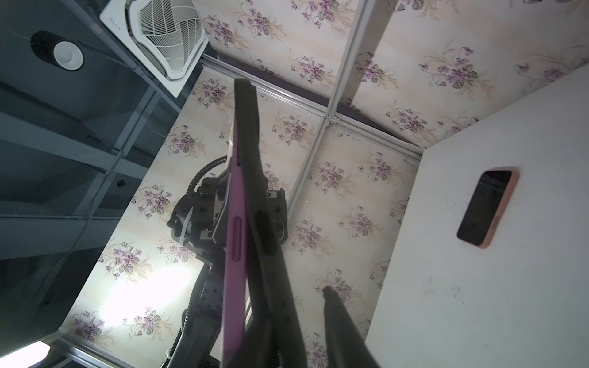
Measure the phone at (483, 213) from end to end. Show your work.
Real size ~ 15.2 cm
Endpoints: (471, 243), (503, 168)
Apparent size = sqrt((503 - 471)**2 + (243 - 168)**2) = 82 px
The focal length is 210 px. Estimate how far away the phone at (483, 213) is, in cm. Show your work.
Distance = focal length * real size / apparent size = 210 * 15.2 / 82 = 38.9 cm
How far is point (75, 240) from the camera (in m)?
2.212
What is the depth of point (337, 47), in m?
0.617
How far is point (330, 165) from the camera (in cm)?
82.3
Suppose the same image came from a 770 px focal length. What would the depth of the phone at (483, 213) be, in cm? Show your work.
Distance = focal length * real size / apparent size = 770 * 15.2 / 82 = 142.7 cm
